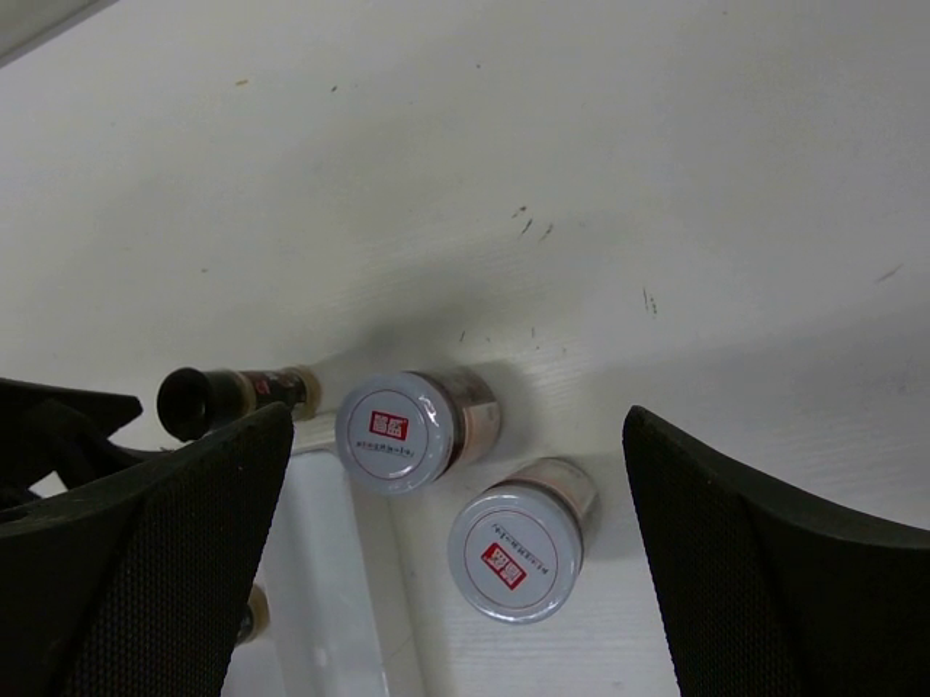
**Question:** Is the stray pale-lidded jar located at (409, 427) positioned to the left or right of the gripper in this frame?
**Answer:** left

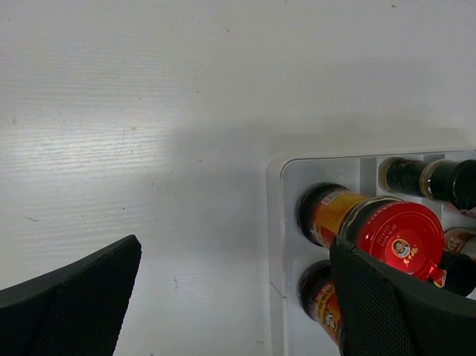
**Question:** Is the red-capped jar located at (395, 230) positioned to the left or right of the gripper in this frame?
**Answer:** right

